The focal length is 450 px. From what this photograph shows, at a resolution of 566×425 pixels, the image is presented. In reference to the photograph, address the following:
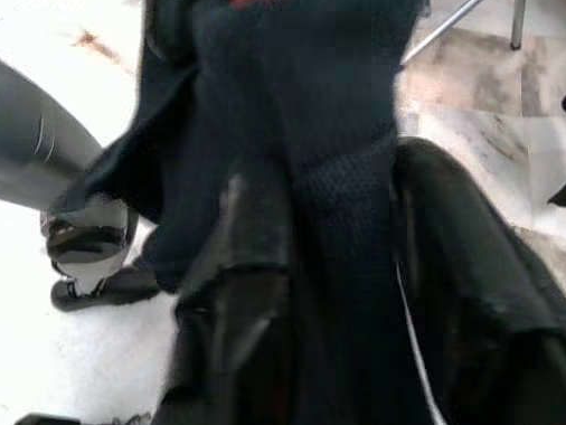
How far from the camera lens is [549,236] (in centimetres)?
102.2

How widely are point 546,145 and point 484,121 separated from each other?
0.17 meters

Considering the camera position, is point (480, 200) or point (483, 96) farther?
point (483, 96)

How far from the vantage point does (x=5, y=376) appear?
30.02 inches

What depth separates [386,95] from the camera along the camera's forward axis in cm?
7.2

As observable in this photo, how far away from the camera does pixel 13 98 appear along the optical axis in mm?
293

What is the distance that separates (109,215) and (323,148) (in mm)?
395

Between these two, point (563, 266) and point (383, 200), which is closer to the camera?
point (383, 200)

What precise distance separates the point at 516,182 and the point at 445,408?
3.749 ft

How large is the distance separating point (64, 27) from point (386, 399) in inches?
46.13

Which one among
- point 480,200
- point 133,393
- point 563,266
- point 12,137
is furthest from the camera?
point 563,266

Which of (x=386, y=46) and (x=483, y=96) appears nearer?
(x=386, y=46)

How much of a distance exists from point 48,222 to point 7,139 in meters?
0.17

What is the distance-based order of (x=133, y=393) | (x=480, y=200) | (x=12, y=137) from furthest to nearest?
(x=133, y=393) → (x=12, y=137) → (x=480, y=200)

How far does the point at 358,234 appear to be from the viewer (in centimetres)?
7.4

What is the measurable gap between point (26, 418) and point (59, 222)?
18.7cm

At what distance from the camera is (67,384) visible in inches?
30.03

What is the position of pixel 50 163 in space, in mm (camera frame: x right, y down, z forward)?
(-170, -36, 335)

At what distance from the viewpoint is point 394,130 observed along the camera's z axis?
0.07 m

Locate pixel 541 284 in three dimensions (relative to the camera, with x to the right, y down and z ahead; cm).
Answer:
(3.6, 1.0, 6.2)

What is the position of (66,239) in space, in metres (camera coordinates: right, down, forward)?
(-0.207, 0.026, 0.438)

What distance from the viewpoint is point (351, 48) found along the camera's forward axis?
6.7 centimetres

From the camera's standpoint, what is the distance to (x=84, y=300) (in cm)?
78.5
